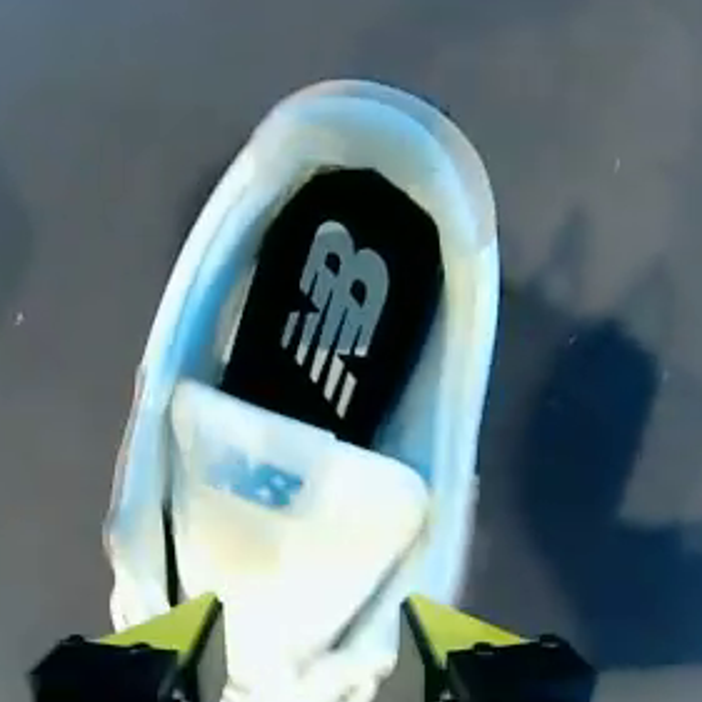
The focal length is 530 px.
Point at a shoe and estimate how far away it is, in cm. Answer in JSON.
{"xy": [296, 473], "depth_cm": 12.4}
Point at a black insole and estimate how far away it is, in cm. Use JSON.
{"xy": [346, 291], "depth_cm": 16.7}
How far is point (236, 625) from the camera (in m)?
0.135
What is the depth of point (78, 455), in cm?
23.1
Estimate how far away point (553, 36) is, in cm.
18.1
